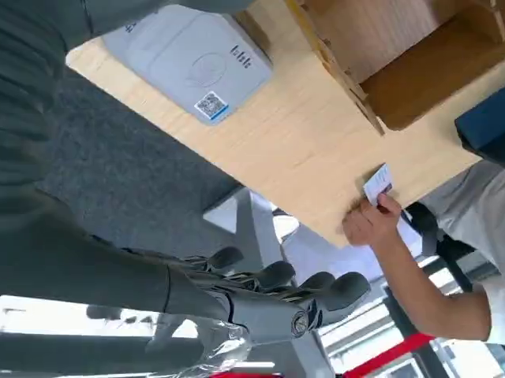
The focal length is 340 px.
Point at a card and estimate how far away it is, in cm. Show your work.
Pixel: (377, 184)
Edge pixels: (367, 199), (390, 172)
Size in pixels = √((390 - 367)² + (199 - 172)²) = 35 px
Real size ≈ 5.8 cm
Depth = focal length × real size / size in pixels = 340 × 5.8 / 35 = 56.3 cm
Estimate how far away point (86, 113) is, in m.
1.11
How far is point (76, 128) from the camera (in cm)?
113.5
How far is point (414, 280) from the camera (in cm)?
66.1
